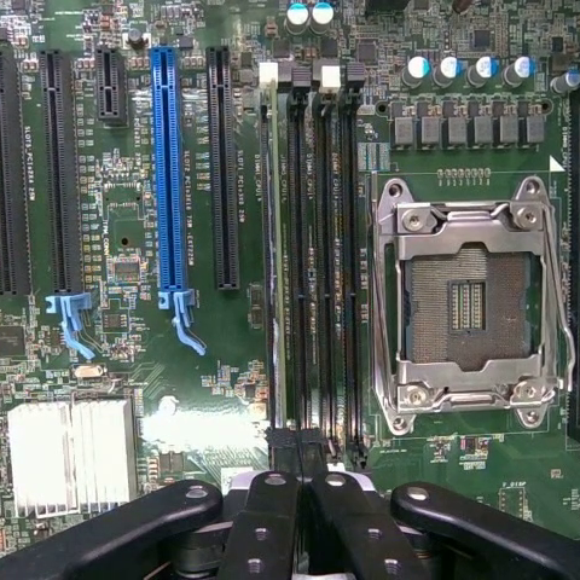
The physical width of the heatsink comes out to 45 mm.
The ram at column 274, row 242 and the heatsink at column 73, row 453 are 113 mm apart.
